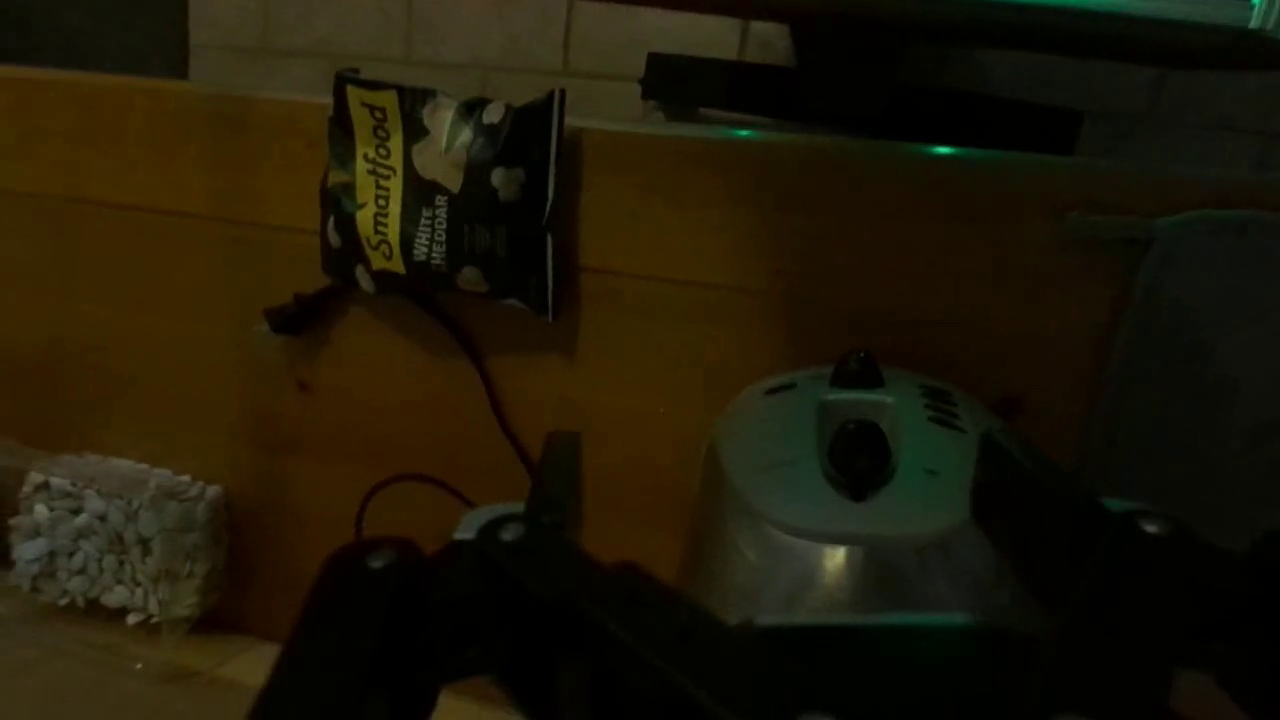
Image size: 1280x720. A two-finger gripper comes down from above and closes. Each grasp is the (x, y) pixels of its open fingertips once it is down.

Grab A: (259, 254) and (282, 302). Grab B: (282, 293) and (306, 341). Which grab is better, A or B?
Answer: B

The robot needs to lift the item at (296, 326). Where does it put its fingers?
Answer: [[263, 274], [325, 358]]

